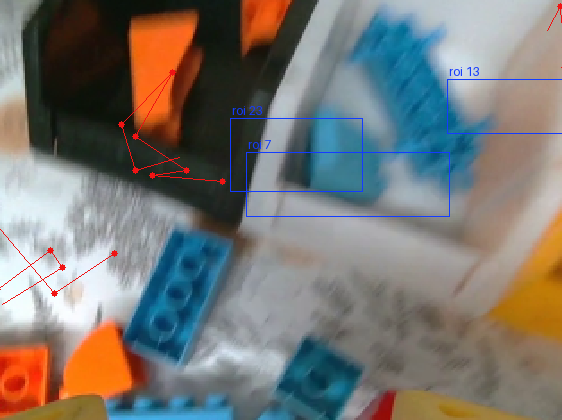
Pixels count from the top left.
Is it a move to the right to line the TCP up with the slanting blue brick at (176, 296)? no
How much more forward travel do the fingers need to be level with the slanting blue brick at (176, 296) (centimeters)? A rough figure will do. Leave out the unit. 12
